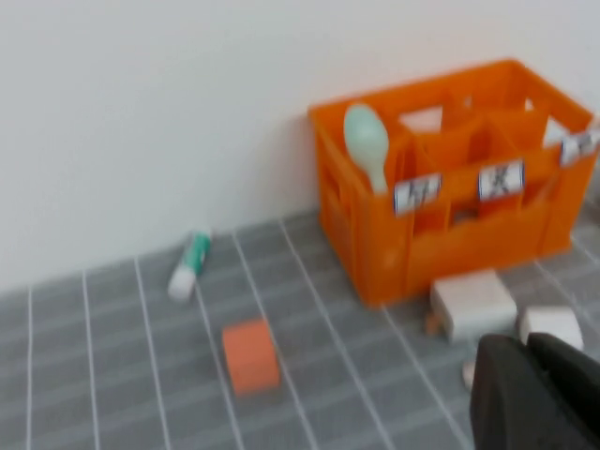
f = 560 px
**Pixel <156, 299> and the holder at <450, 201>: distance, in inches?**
10.8

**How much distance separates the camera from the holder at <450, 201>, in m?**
0.437

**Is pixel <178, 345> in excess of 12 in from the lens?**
yes

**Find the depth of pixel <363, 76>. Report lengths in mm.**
504

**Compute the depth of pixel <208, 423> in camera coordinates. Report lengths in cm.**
42.3

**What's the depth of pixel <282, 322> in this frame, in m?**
0.486

